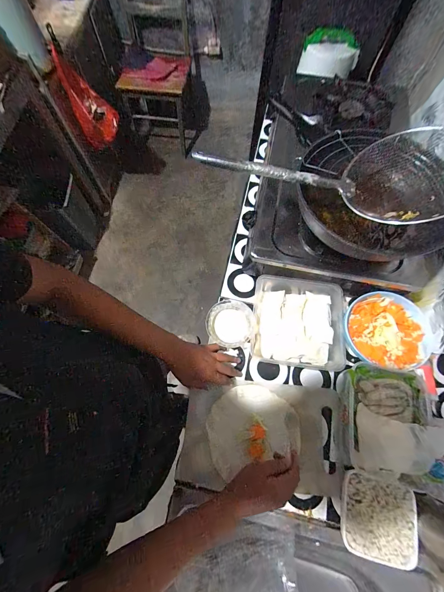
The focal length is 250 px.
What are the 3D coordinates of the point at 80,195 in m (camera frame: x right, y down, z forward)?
(-0.777, -0.550, 1.360)

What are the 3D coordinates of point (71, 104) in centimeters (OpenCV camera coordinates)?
(-73.5, -93.6, 121.1)

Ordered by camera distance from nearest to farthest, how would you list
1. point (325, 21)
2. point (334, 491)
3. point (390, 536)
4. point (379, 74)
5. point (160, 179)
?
point (390, 536) < point (334, 491) < point (325, 21) < point (379, 74) < point (160, 179)

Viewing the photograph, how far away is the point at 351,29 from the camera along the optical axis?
1.129 meters

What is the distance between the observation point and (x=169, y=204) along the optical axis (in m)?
1.811

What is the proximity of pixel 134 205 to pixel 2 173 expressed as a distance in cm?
83.3

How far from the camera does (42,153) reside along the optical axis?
3.413 ft

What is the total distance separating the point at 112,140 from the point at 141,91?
0.587 metres

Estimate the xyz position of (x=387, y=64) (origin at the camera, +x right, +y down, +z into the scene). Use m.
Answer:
(0.860, -1.197, 1.287)

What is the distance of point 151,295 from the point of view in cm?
154.3

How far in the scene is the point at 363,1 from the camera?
3.425 feet

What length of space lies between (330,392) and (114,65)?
7.317 ft

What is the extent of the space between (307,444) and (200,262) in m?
1.295

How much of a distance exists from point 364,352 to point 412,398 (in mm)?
110

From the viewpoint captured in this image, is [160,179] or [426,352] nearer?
[426,352]

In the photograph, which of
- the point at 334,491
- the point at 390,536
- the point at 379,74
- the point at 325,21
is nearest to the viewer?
the point at 390,536

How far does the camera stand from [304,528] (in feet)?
1.481

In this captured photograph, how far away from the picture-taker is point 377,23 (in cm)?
111.5

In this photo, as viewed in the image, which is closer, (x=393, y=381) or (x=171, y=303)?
(x=393, y=381)

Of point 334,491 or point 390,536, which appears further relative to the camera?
point 334,491

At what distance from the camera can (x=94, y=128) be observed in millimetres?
1331

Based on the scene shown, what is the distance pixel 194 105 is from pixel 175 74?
0.245 meters

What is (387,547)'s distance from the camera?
411 mm
